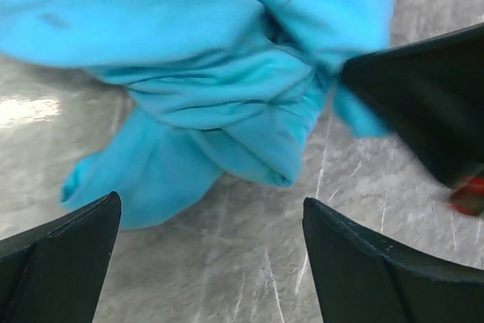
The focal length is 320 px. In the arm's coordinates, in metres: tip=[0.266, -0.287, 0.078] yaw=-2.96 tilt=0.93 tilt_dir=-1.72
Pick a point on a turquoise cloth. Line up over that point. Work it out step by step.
Turquoise cloth: at (228, 57)
Spot straight below the gripper: (188, 195)
Offset right in the image: about 0.010 m
Offset up in the image: about 0.071 m
Image right, in the arm's axes = (cos(yaw), sin(yaw)) = (cos(-2.96), sin(-2.96)) = (-0.984, -0.181)
Image up, in the arm's axes = (-sin(yaw), cos(yaw)) = (0.181, -0.984)
Move = offset right * image right + offset up * image up = 0.010 * (-0.984, -0.181) + 0.071 * (0.181, -0.984) = (0.003, -0.072) m
New position = tip + move = (0.266, -0.287) + (0.003, -0.072) = (0.269, -0.359) m
Distance to move = sqrt(0.003^2 + (-0.072)^2) = 0.072 m
Lined up before moving (within 0.02 m)? 0.072 >= 0.02, so no
